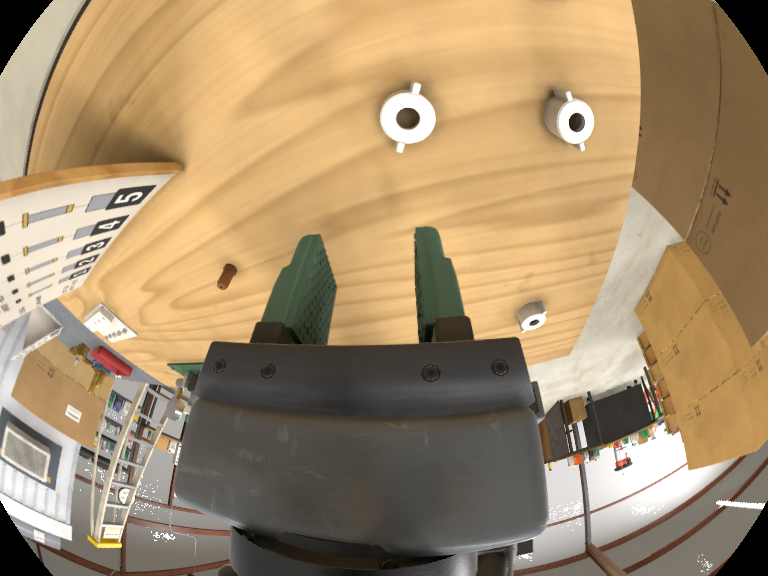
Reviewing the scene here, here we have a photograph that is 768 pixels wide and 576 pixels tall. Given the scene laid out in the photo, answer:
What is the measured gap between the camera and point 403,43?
100 millimetres

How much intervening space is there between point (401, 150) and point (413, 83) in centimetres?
4.0

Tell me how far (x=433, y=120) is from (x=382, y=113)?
28 mm

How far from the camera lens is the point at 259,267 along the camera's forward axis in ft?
0.759

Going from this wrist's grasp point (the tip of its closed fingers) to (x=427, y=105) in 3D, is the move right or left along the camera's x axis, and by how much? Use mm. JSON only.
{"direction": "right", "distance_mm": 29}

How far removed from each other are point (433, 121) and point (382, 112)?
0.028 m

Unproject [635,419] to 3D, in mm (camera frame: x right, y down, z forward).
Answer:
(4672, 2443, 2866)

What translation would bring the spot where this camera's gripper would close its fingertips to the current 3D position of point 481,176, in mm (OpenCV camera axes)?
(73, -62, 31)

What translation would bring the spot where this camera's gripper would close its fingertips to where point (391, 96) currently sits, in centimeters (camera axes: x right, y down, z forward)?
(1.0, -8.8, -1.5)

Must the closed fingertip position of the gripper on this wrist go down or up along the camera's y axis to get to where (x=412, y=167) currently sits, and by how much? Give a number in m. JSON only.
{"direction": "up", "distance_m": 0.065}

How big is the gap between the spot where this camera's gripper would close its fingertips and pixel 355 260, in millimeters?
95

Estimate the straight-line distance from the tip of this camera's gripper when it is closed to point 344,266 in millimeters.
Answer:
102

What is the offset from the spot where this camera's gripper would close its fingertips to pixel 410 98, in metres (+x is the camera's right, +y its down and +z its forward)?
(0.020, -0.084, -0.018)

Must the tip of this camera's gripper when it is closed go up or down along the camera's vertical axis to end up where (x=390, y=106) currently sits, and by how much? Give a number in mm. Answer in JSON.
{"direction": "up", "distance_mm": 81}

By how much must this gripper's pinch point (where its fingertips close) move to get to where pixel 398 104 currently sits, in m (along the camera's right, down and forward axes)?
(0.014, -0.082, -0.016)

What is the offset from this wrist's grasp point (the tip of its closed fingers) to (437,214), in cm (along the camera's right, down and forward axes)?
(4.5, -4.0, 5.6)

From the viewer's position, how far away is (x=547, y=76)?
0.334 feet

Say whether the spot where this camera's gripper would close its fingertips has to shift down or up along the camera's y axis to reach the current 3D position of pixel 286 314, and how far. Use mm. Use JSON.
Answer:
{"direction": "down", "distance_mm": 23}

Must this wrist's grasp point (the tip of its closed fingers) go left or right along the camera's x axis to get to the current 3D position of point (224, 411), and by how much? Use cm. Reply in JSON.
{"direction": "left", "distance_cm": 3.6}

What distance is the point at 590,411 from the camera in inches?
135.36
